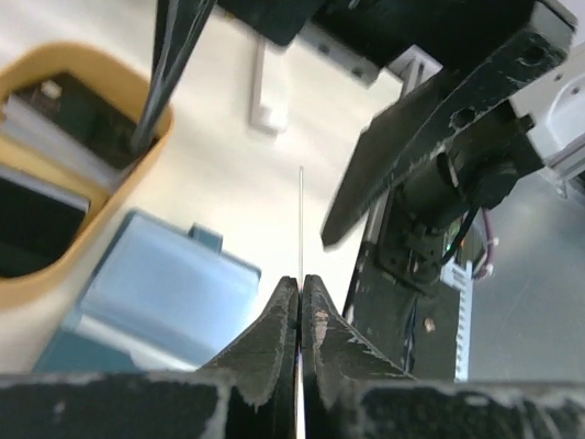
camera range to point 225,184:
38.9 cm.
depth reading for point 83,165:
31.0 cm.
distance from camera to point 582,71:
34.9 cm.
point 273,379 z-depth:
7.1 cm.
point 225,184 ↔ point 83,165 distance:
11.3 cm.
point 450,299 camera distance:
44.9 cm.
